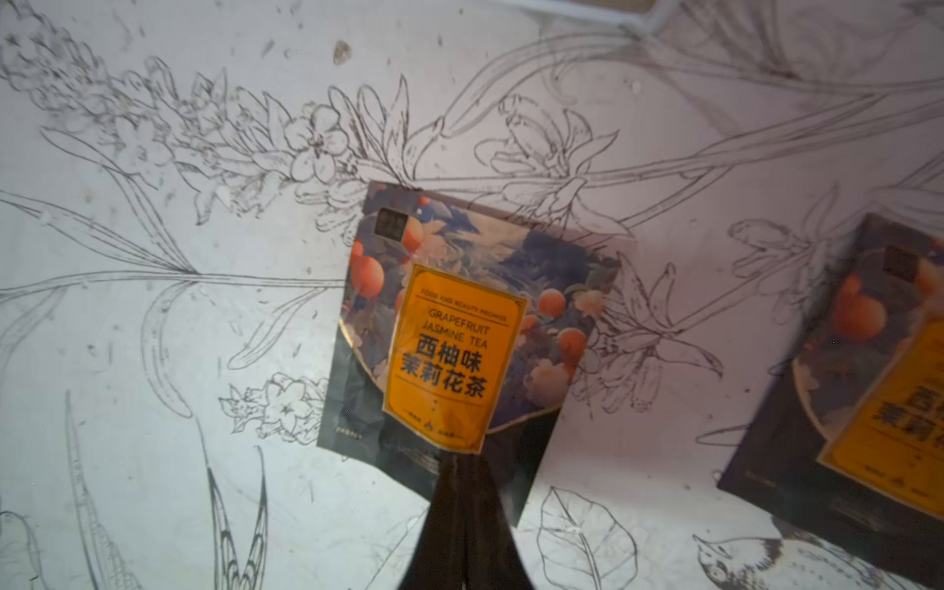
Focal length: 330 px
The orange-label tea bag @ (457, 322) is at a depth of 10 cm.
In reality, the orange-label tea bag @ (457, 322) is 4 cm wide.
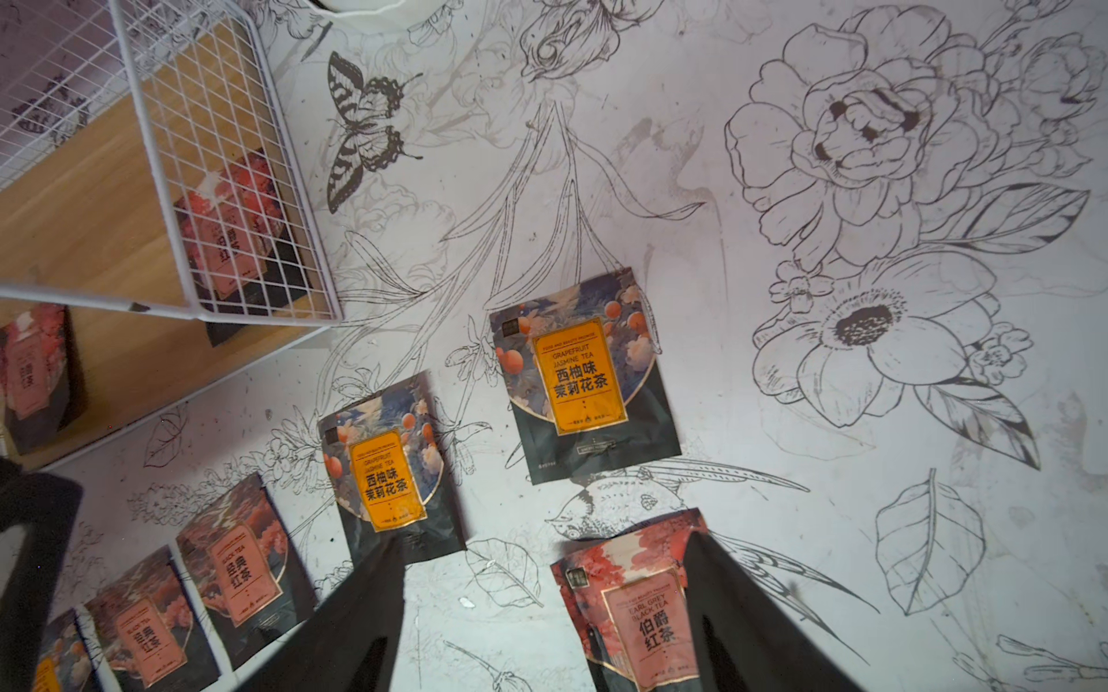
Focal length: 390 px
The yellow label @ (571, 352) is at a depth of 20 cm.
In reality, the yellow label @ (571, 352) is 4 cm wide.
